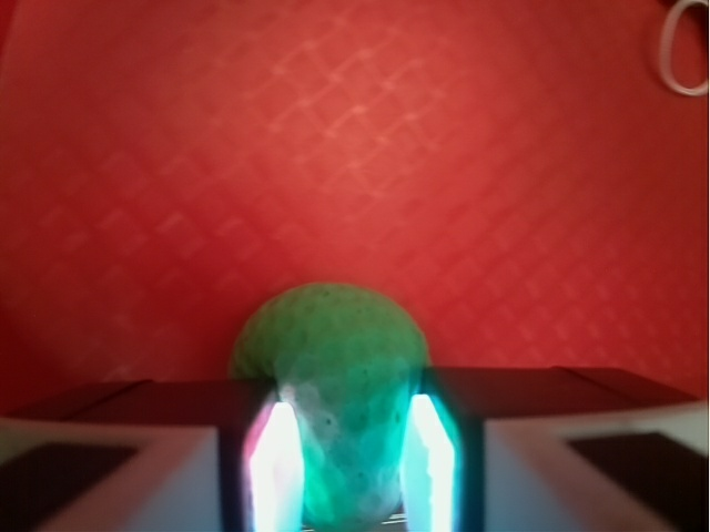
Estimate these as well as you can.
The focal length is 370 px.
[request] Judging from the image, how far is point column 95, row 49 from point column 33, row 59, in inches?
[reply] Around 0.5 in.
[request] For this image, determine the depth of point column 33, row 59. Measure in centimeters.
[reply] Around 7.0 cm.
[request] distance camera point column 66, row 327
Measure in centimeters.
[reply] Around 7.9 cm.
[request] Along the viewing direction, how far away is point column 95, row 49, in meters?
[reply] Around 0.073 m.
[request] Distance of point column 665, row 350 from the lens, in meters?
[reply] Around 0.114 m.
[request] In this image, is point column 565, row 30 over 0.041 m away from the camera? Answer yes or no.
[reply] Yes.
